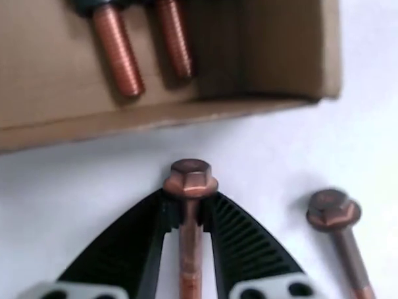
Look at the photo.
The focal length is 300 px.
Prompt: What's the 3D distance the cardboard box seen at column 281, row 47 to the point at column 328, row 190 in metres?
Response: The distance separating the cardboard box seen at column 281, row 47 and the point at column 328, row 190 is roughly 0.070 m.

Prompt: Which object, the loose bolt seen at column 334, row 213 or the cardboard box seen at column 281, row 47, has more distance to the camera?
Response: Between the cardboard box seen at column 281, row 47 and the loose bolt seen at column 334, row 213, the one that lies farther from the camera is the loose bolt.

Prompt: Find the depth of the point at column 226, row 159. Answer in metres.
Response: From the viewpoint of this photo, the point at column 226, row 159 is 0.122 m away.

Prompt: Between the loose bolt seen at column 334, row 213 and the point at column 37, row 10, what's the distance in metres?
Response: The vector from the loose bolt seen at column 334, row 213 to the point at column 37, row 10 has a length of 0.134 m.

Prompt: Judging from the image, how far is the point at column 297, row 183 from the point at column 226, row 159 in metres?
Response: The distance of the point at column 297, row 183 from the point at column 226, row 159 is about 0.032 m.

